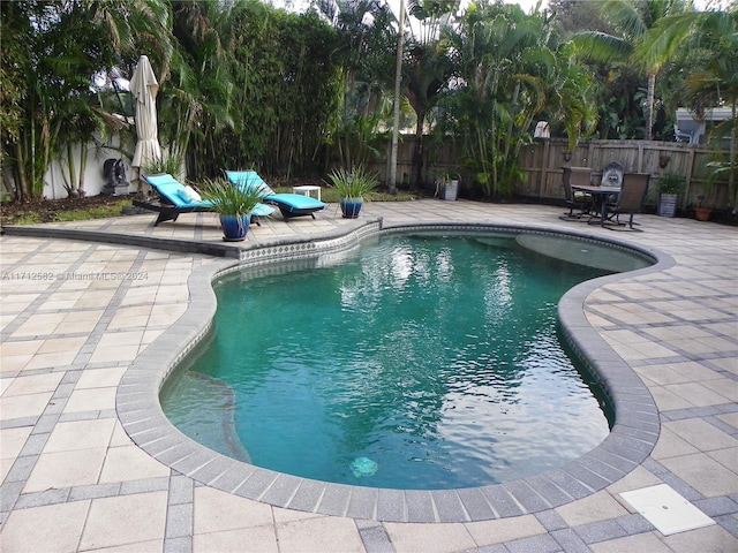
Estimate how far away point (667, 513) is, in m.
2.338
